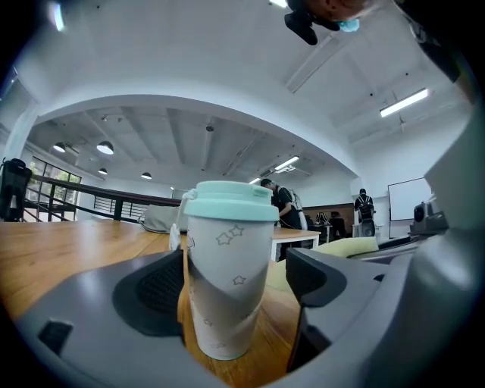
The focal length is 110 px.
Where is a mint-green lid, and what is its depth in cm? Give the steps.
Pixel: (220, 206)
Opposite edges: (231, 219), (233, 181)
Apparent size = √((233 - 231)² + (219 - 181)²) = 38 px
Actual size ≈ 2.5 cm
Depth = focal length · actual size / apparent size = 110 · 2.5 / 38 = 7.2 cm
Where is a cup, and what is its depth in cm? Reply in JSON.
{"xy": [233, 217], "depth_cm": 6.8}
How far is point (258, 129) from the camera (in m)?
1.47
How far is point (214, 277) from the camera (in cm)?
7.1
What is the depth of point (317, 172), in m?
3.89
